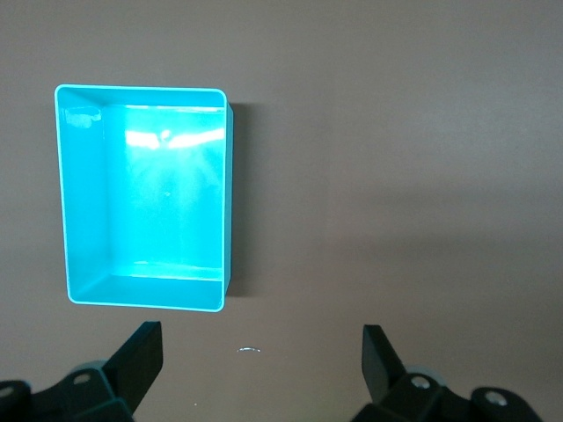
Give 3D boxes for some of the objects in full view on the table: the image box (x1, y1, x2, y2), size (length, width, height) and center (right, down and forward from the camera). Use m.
1. blue plastic bin: [55, 84, 233, 311]; [0.326, 0.251, 0.094]; [-0.199, -0.019, 0.544] m

